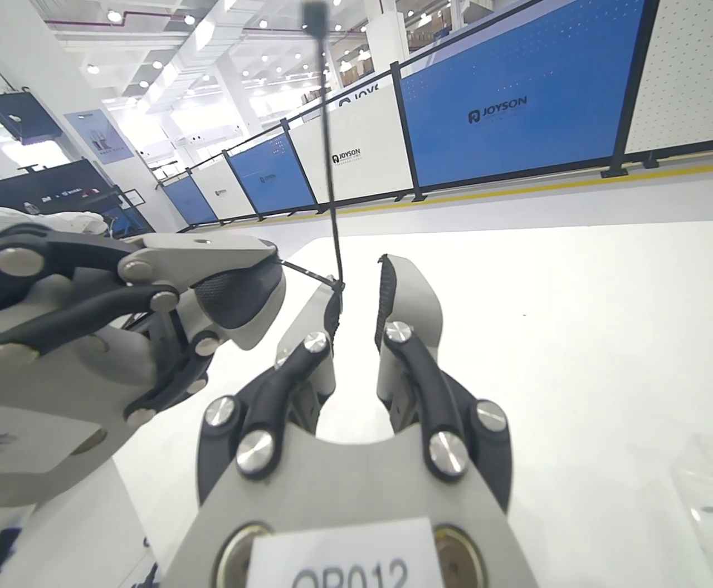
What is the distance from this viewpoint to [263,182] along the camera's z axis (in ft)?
11.159

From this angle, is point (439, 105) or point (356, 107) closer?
point (439, 105)

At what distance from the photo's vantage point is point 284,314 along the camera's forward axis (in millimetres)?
456

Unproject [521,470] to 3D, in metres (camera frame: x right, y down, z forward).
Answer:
(0.120, 0.141, 0.185)

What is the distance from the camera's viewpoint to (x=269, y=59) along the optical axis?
5.231 m

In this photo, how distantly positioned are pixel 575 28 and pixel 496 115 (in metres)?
0.538

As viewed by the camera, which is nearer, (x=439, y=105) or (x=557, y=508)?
(x=557, y=508)

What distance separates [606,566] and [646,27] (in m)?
2.273

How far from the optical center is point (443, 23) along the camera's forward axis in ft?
14.709

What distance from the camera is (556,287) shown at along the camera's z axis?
1.030 ft

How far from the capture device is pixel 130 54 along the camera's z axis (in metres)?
4.328

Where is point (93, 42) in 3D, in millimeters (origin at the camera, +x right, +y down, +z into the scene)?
(-4203, -3743, 3822)

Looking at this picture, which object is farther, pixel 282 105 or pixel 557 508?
pixel 282 105

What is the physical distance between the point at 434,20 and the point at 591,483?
663.9 cm

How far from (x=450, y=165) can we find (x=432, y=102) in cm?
51.4

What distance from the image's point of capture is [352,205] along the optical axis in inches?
116.15

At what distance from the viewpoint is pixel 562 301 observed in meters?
0.295
